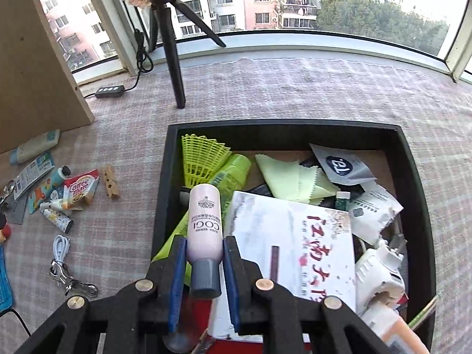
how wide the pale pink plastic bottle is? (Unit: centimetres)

1.8

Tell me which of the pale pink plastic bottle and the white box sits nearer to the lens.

pale pink plastic bottle

